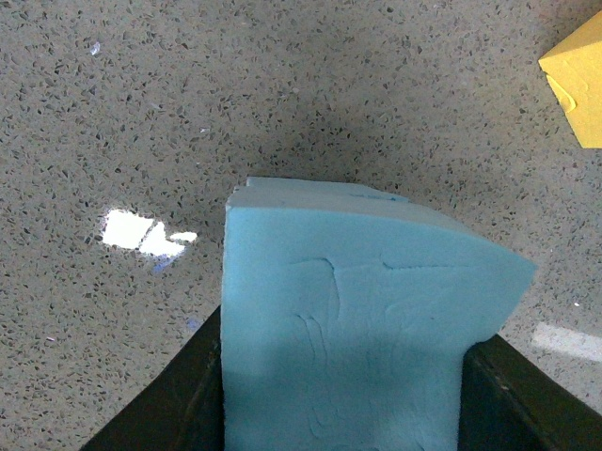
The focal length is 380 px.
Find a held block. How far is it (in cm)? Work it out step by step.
Position in the image: (357, 329)
Edges: (221, 313), (504, 321)
Apparent size = √((504 − 221)² + (321 − 313)²) = 283 px
Real size ≈ 5.6 cm
Depth = focal length × real size / apparent size = 380 × 5.6 / 283 = 7.5 cm
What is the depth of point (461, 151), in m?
0.199
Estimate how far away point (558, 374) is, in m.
0.236
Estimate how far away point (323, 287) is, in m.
0.069
